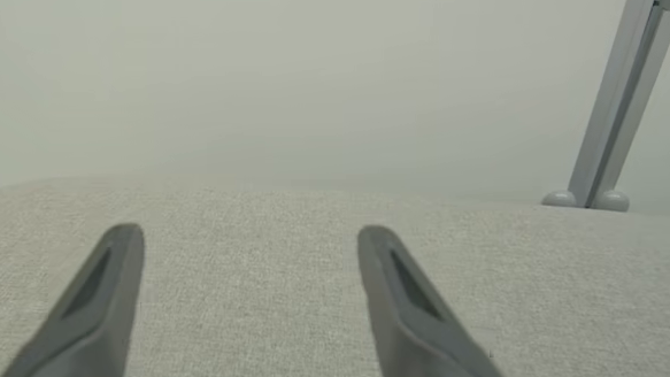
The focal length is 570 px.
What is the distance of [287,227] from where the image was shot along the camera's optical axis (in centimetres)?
40.3

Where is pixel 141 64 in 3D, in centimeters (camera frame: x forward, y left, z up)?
(72.3, 25.3, 16.3)

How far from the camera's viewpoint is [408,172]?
30.50 inches

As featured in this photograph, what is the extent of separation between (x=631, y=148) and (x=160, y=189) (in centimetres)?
60.1

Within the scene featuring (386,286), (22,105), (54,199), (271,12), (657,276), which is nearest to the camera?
(386,286)

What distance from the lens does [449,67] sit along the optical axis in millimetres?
706

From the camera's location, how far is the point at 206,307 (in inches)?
12.43

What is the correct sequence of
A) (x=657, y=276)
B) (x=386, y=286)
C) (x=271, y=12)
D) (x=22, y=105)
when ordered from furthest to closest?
(x=22, y=105) → (x=271, y=12) → (x=657, y=276) → (x=386, y=286)

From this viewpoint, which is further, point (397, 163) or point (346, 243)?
point (397, 163)

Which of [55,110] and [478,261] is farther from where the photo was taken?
[55,110]

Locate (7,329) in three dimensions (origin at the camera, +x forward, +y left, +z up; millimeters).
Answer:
(284, 176, -76)

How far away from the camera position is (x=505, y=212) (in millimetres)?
453

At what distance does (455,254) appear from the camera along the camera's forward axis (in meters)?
0.384

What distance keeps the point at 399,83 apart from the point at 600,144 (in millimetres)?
264

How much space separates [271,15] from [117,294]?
64.6 centimetres

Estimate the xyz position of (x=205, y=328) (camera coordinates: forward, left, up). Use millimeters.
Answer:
(300, 70, -76)

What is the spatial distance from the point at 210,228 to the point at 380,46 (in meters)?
0.389

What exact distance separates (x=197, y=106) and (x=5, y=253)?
1.393 ft

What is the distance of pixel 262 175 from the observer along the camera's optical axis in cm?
78.4

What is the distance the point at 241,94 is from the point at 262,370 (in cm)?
51.6

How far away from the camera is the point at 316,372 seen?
10.88 inches

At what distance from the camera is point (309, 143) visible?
76.4cm

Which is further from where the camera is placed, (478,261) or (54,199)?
(54,199)
